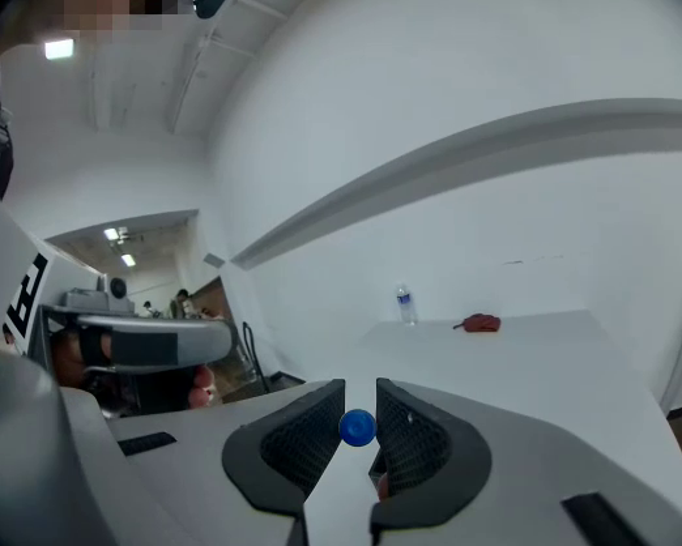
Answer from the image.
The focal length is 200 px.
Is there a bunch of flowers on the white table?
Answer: No, there are no flowers on the table.
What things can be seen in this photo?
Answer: There is a black gripper holding something round and blue, a white table, a plastic bottle, a crumpled reddish cloth-like item, white walls and ceiling lights.
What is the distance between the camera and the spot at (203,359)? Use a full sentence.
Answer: The spot at (203,359) lies at roughly 9.8 centimeters from the camera.
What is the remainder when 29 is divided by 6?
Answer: The remainder is 5.
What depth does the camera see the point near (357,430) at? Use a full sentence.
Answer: In camera coordinates, the point near (357,430) has a depth of 8.4 centimeters.
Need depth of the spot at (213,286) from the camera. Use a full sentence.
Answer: Measured from the camera, the spot at (213,286) is 280.7 centimeters away.
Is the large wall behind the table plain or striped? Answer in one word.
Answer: Plain
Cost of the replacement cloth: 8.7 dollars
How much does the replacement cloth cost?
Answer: The replacement cloth costs 8.7 dollars.
